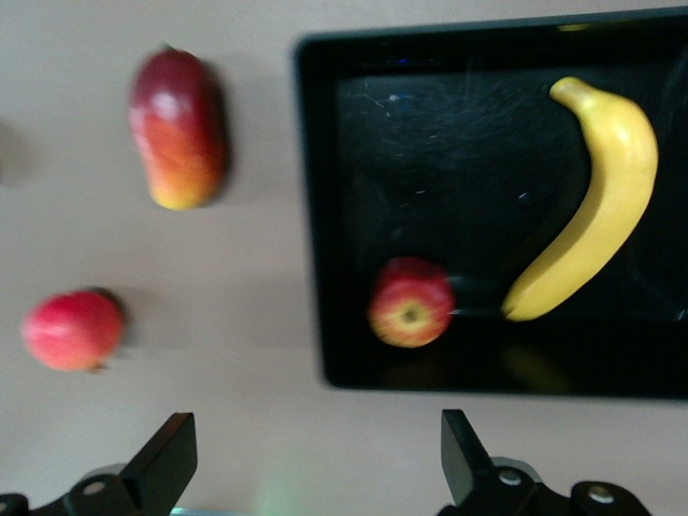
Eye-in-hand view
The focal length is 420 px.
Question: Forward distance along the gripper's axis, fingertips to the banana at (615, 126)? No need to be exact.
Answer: 0.13 m

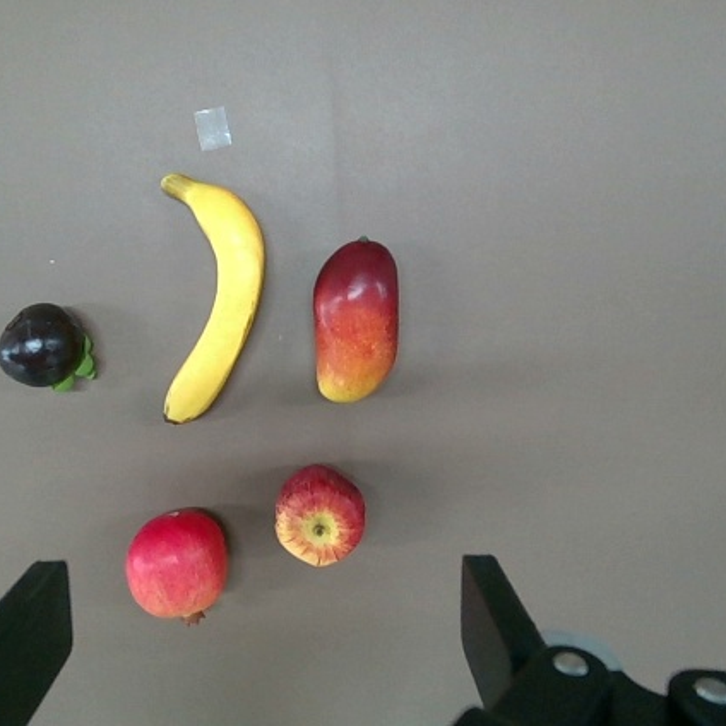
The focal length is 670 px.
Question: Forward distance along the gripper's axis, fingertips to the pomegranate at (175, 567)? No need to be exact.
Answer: 0.31 m

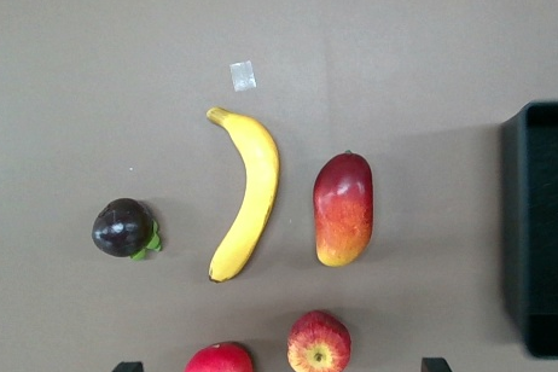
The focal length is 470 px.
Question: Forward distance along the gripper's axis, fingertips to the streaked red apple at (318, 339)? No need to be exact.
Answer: 0.31 m

